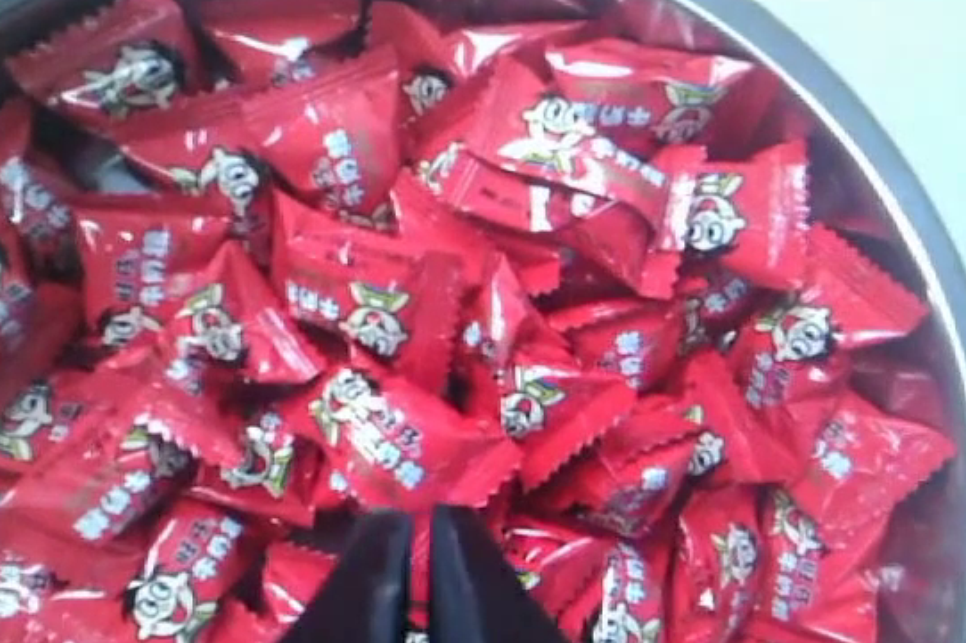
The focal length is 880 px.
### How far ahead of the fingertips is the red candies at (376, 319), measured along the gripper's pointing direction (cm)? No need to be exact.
5

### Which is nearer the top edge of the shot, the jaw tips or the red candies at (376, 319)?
the red candies at (376, 319)

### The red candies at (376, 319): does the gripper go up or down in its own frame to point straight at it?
up

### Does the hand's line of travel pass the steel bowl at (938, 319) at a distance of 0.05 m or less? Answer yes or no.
no

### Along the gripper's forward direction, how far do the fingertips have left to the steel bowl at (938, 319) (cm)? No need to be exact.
5

